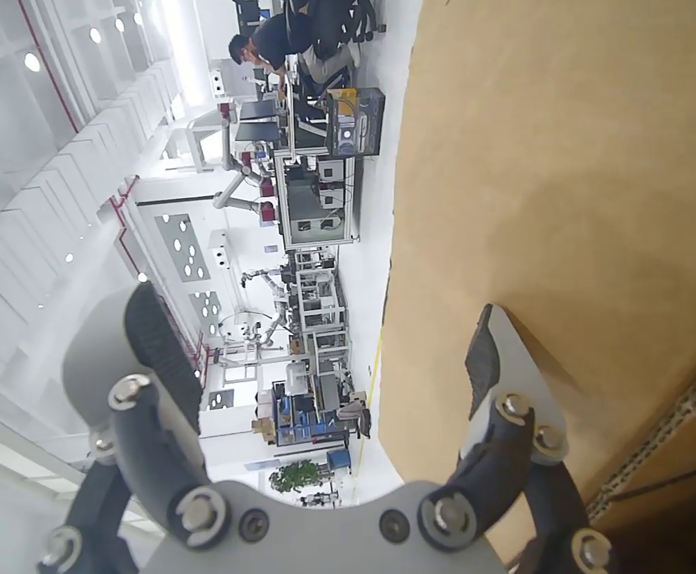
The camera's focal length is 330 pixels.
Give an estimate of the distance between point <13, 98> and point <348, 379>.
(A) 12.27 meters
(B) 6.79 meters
B
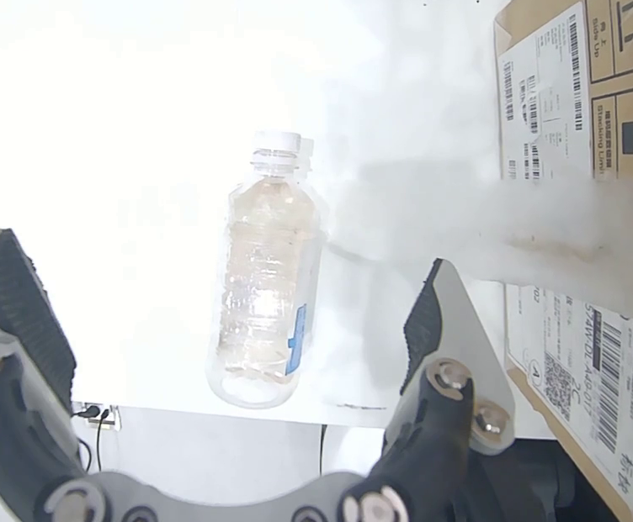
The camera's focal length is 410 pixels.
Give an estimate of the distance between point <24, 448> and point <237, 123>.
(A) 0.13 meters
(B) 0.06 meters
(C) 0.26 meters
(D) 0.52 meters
C
